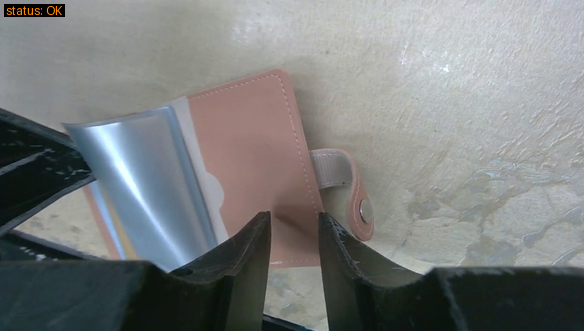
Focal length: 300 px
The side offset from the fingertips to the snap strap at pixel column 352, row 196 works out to 0.03 m right.
